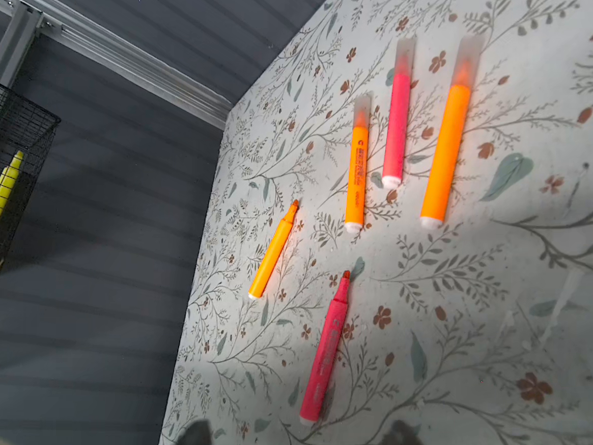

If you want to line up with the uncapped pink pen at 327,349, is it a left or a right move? right
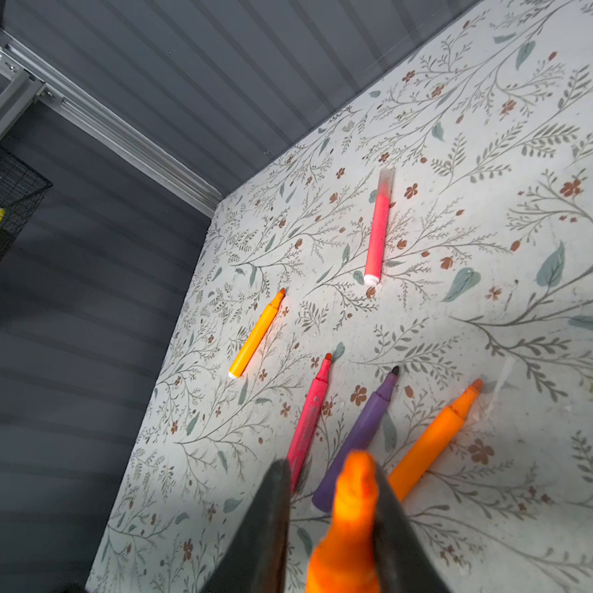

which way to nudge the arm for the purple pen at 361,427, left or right right
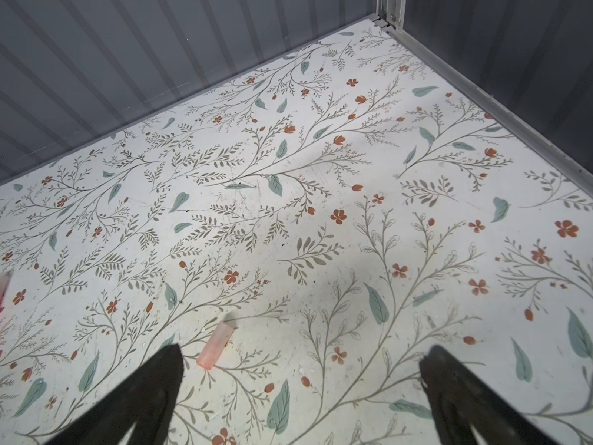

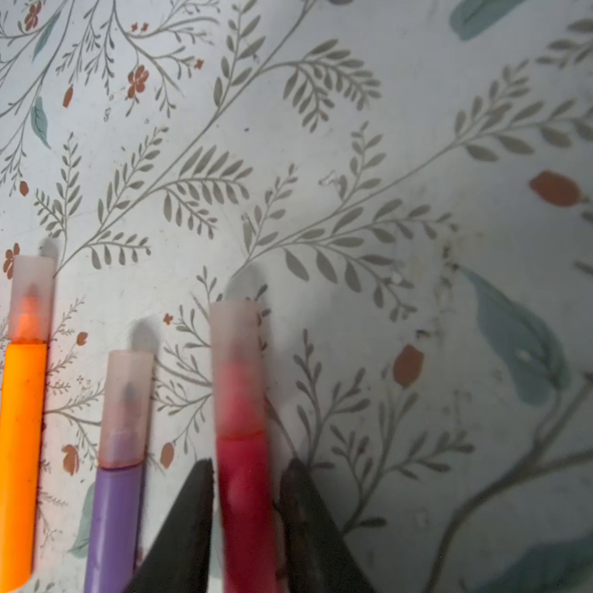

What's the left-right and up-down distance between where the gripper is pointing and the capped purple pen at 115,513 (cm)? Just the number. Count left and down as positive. 4.4, 2.6
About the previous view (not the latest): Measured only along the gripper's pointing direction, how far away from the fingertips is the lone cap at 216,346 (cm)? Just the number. 8.7
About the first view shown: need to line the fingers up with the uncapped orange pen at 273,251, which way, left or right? left
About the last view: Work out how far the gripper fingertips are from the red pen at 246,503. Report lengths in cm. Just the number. 0.6
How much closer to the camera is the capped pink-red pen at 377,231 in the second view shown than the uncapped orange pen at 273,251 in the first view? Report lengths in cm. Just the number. 6.3
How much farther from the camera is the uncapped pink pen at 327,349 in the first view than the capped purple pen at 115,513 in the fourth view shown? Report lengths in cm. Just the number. 17.1
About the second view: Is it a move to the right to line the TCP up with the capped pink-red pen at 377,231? yes
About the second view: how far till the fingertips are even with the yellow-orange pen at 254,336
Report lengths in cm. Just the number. 28.5
